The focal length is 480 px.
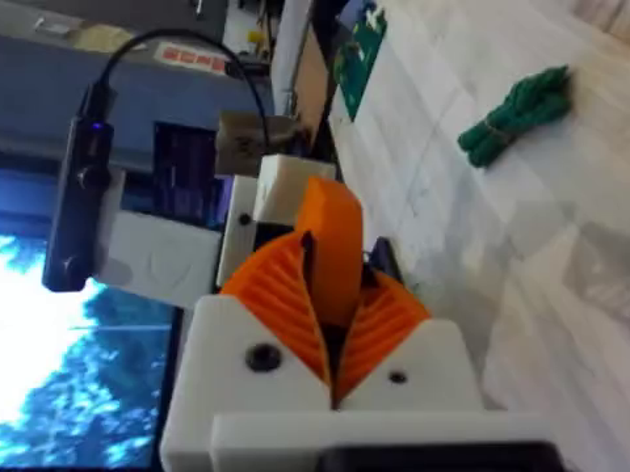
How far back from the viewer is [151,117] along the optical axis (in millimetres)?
3124

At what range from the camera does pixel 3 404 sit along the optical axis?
308.1 centimetres

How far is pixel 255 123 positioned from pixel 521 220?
4.146 ft

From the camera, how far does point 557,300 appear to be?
0.284 meters

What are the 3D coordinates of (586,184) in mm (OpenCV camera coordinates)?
(156, -30, 273)

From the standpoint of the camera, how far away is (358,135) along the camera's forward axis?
72.1 cm

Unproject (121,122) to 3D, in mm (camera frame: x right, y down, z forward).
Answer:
(-1243, -732, 3103)

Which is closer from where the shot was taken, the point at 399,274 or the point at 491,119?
the point at 491,119

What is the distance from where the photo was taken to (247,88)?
10.396 ft

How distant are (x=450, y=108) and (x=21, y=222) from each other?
10.709ft

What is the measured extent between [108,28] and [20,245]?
152.9 centimetres

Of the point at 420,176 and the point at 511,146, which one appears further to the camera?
the point at 420,176

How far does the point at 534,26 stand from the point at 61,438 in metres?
3.640

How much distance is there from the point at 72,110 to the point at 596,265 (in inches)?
132.01

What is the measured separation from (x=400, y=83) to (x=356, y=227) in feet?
1.425

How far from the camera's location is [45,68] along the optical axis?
2.995 metres

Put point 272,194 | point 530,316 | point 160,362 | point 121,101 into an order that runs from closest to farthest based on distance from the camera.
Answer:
point 272,194, point 530,316, point 121,101, point 160,362

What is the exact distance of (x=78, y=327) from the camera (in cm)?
316.7

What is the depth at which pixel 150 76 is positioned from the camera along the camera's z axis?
3.046 m

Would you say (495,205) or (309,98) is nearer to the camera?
(495,205)

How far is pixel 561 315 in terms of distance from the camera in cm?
27.9

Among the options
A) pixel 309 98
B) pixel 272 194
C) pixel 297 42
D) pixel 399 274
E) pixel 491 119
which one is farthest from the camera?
pixel 297 42

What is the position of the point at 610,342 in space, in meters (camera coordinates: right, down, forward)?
(0.151, 0.055, 0.243)
